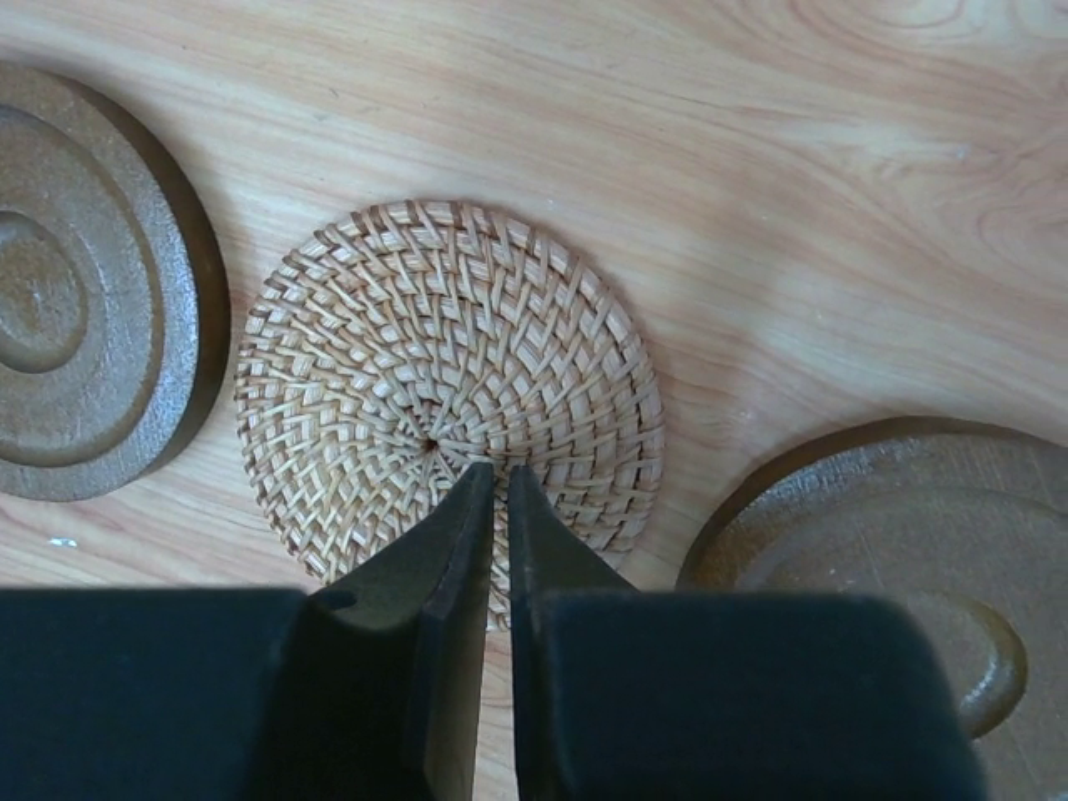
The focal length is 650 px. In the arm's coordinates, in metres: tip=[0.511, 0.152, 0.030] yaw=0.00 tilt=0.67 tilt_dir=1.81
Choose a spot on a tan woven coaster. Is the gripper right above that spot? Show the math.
Tan woven coaster: pixel (431, 341)
Spot straight below the gripper: (509, 469)
Error right in the image ≈ -0.017 m
Error up in the image ≈ 0.032 m
Image right, in the arm's axes = (cos(yaw), sin(yaw)) = (cos(0.00), sin(0.00)) = (1.000, 0.000)
Image up, in the arm's axes = (-sin(yaw), cos(yaw)) = (0.000, 1.000)
Move = error right × image right + error up × image up = -0.017 × (1.000, 0.000) + 0.032 × (0.000, 1.000) = (-0.017, 0.032) m
Goal = tip + move = (0.511, 0.152) + (-0.017, 0.032) = (0.494, 0.184) m
Length of the move = √((-0.017)² + 0.032²) = 0.036 m
Lined up (within 0.02 m)? 0.036 ≥ 0.02, so no
